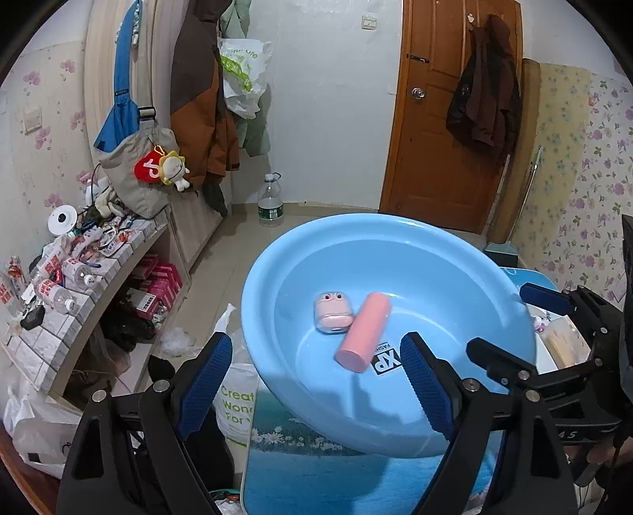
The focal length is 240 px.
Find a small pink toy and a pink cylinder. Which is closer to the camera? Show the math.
Small pink toy: pixel (332, 308), depth ≈ 25.0 cm
Pink cylinder: pixel (355, 355), depth ≈ 20.4 cm
Depths: 20.4 < 25.0
Closer to the camera: pink cylinder
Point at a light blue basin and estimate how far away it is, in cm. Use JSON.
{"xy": [449, 294], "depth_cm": 25.5}
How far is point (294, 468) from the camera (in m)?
0.147
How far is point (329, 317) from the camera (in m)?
0.242
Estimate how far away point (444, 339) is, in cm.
24.5
